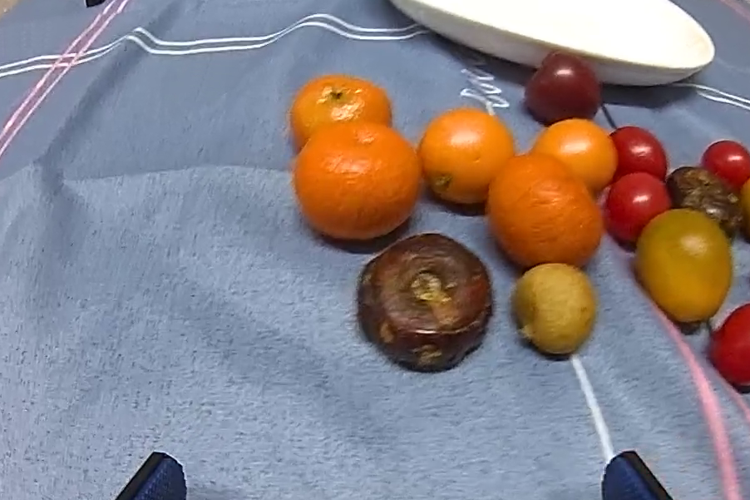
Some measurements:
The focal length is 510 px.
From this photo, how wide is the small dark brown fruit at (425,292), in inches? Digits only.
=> 1.6
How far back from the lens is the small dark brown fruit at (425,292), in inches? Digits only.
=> 5.8
